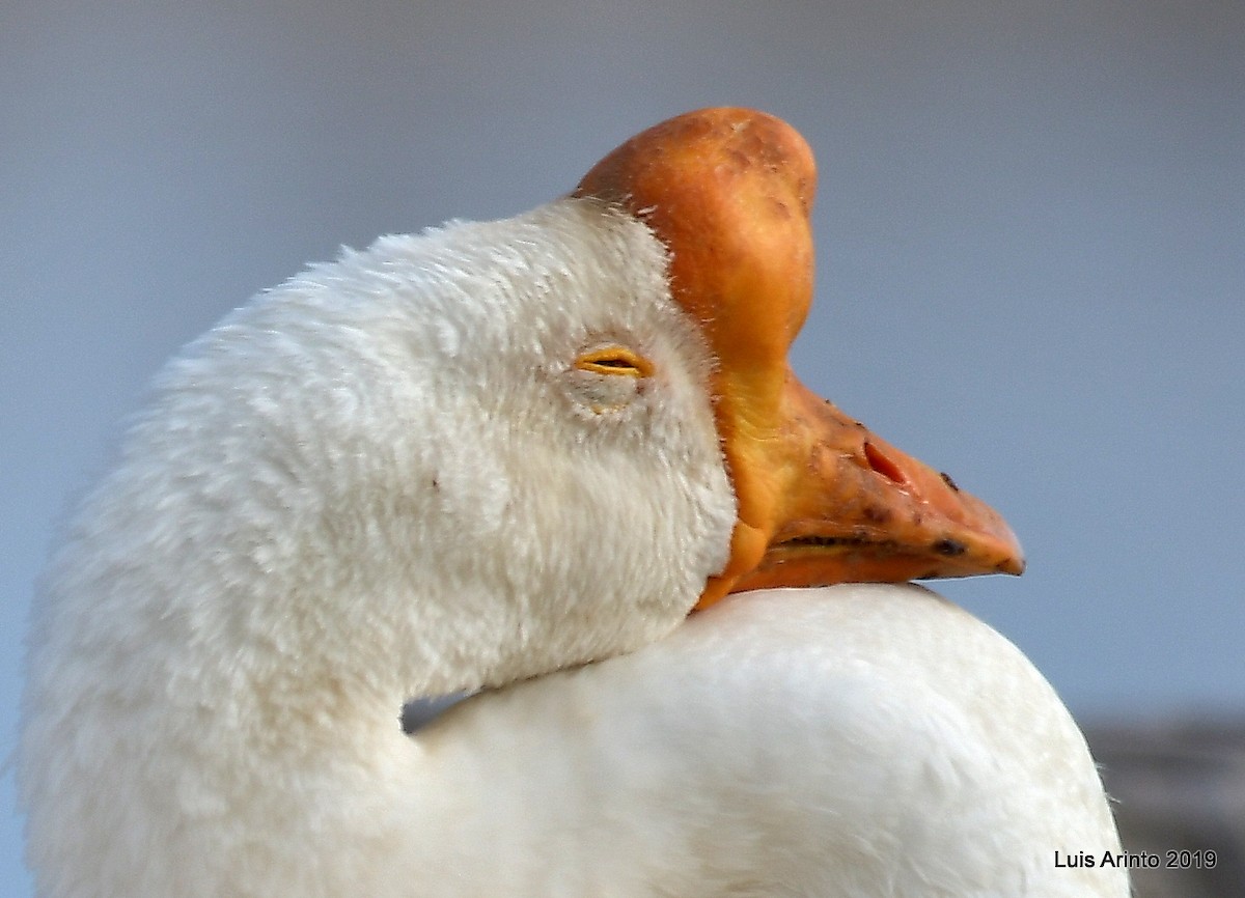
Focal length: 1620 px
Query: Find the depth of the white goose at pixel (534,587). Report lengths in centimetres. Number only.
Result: 33.7
